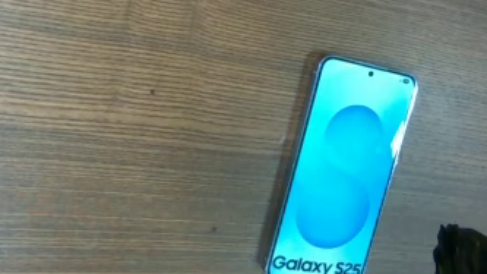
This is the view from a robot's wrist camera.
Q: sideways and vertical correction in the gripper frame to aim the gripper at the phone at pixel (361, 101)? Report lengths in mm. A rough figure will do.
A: Right: 86 millimetres, then down: 68 millimetres
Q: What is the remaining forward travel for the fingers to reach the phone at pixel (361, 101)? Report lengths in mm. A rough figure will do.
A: ~189 millimetres
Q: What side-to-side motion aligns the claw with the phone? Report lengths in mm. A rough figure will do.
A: Right: 86 millimetres
